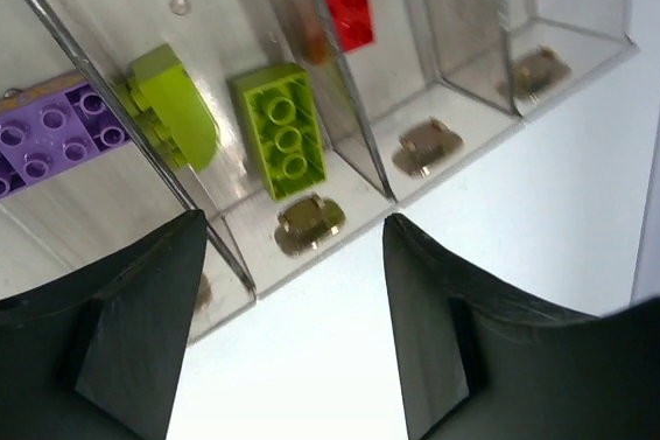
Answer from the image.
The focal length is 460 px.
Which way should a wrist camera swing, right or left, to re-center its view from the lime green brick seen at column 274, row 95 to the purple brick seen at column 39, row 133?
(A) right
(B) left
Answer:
(B)
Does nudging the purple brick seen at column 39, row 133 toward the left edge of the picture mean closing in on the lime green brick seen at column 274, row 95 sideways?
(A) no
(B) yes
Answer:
(A)
